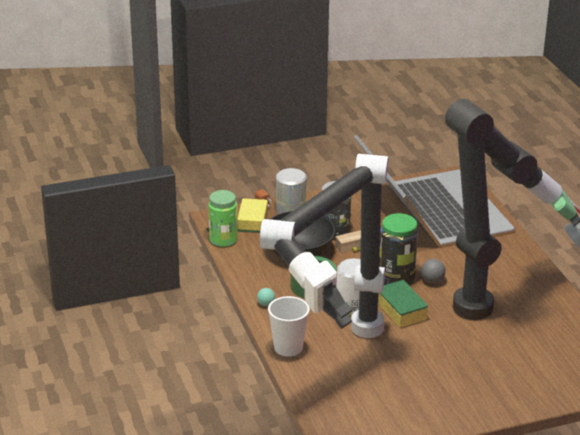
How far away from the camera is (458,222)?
346.8 centimetres

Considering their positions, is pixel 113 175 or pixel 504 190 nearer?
pixel 113 175

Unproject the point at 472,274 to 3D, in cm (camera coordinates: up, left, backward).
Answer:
(-12.4, -39.8, -310.9)

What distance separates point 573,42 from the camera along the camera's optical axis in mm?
6078

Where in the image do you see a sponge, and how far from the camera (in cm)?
[402,304], 313.4 cm

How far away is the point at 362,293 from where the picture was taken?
10.016ft

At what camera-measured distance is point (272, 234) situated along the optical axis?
8.777ft

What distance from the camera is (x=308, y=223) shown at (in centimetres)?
272.0

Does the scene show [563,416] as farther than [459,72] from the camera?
No

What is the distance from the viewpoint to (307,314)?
299.3cm

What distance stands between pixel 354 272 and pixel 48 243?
1.746m

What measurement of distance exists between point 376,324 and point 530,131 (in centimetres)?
287.4

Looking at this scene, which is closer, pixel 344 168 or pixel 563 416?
pixel 563 416

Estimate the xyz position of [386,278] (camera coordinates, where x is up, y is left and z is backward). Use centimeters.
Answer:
(-14.0, -21.9, -324.9)

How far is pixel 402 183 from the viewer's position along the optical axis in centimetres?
361.8

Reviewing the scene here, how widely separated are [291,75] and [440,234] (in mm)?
2237

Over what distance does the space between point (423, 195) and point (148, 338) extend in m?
1.381

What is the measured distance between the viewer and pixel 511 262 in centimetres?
334.3
